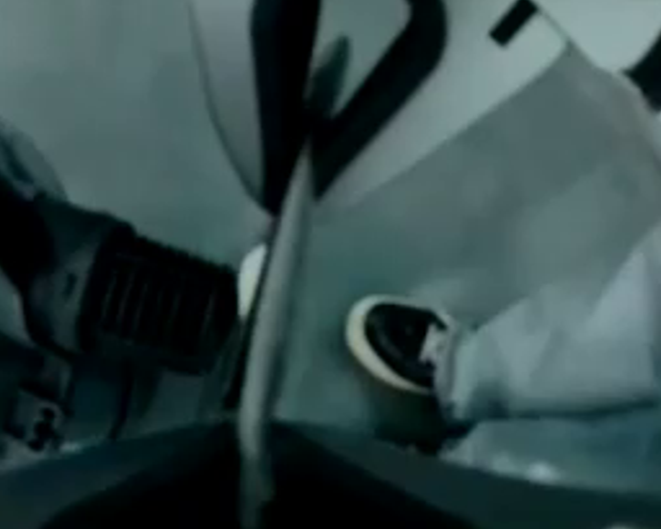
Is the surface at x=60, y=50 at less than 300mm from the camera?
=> nope
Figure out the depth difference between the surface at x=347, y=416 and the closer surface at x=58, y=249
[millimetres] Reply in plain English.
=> Estimated 426mm.
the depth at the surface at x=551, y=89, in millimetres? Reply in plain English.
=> It's 1035mm away.
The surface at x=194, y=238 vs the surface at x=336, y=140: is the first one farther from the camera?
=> yep
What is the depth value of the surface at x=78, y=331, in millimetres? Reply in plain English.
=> I'd say 129mm.
